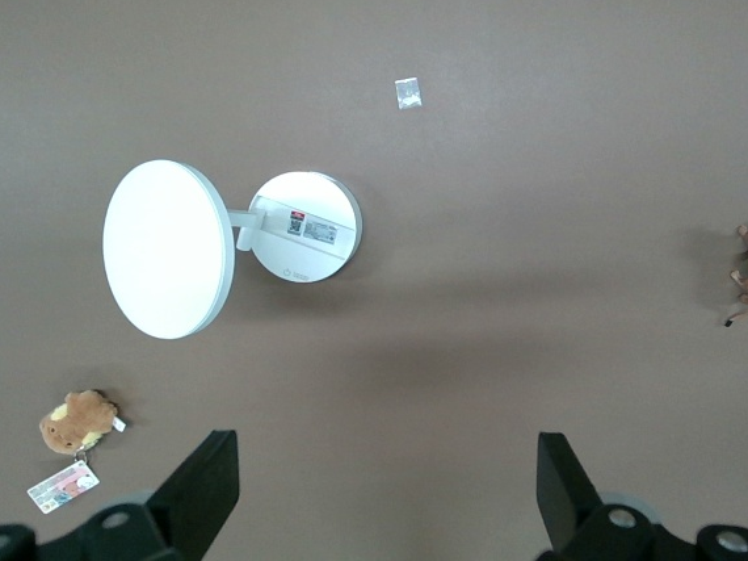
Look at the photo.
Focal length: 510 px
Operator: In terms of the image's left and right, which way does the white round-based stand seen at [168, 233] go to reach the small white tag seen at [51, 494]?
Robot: left
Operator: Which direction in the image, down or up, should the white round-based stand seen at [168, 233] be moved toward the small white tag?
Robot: down
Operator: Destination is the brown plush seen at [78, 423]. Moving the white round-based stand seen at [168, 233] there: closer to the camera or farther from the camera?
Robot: farther
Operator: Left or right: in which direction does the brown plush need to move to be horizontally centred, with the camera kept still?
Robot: right
